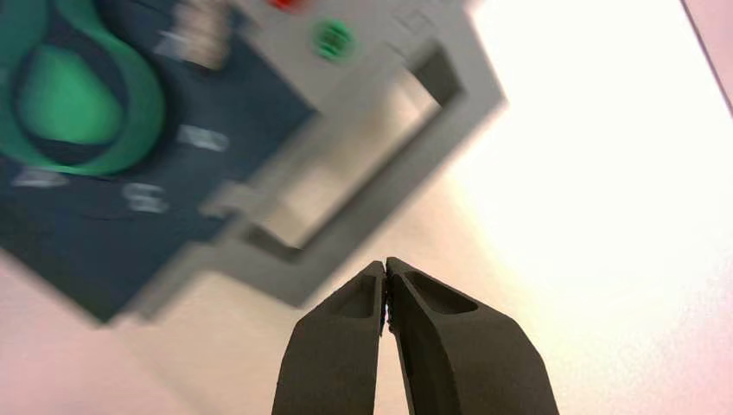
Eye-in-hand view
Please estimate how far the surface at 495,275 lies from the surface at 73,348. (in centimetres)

26.1 cm

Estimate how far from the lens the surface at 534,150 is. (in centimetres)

24.2 cm

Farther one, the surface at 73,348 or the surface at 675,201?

the surface at 675,201

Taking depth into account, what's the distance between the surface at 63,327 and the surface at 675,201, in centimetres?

40.9 cm

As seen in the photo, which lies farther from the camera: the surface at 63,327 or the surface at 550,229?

the surface at 550,229

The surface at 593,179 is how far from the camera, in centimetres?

25.3 cm

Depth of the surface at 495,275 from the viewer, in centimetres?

24.9 cm

